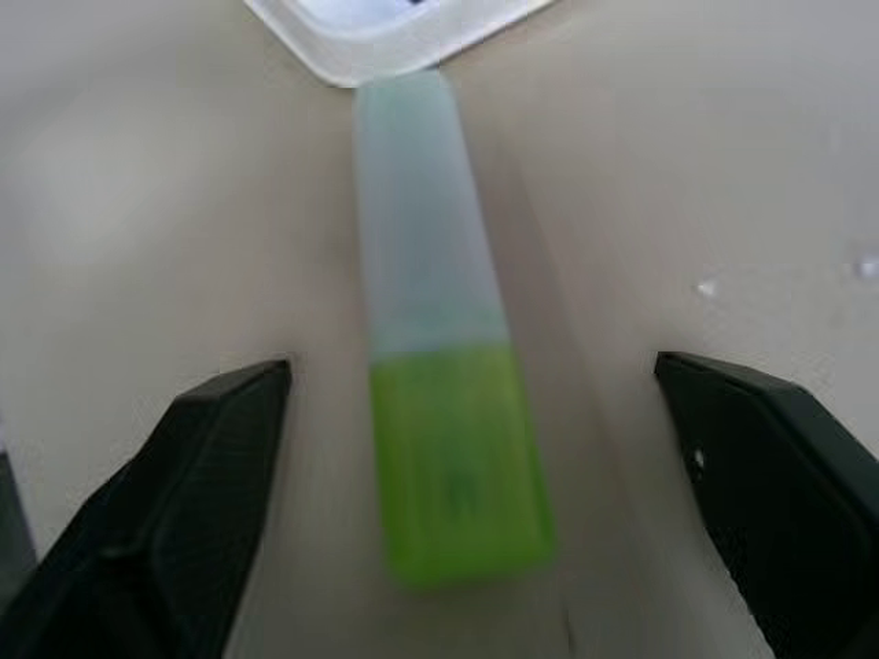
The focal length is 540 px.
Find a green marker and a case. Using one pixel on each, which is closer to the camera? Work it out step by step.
Green marker: pixel (436, 357), depth ≈ 9.0 cm
Case: pixel (400, 35), depth ≈ 13.1 cm
Compare the depths: 9.0 < 13.1
Closer to the camera: green marker
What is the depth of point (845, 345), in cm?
10.4
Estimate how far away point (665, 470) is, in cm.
9.4
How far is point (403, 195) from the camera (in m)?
0.109
